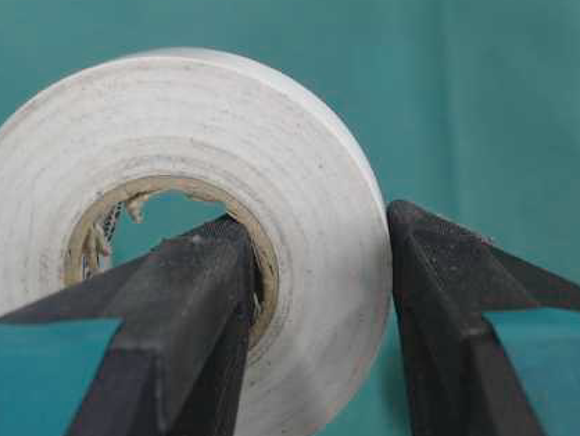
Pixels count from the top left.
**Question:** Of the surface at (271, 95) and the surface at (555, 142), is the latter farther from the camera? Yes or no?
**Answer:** yes

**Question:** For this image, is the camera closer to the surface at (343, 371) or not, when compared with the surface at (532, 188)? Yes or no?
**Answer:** yes

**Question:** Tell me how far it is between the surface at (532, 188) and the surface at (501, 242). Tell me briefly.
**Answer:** Roughly 238 millimetres.

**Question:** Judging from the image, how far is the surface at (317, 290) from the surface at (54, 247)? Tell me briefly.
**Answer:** About 37 millimetres.

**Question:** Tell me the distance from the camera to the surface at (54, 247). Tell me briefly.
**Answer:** It's 125 millimetres away.

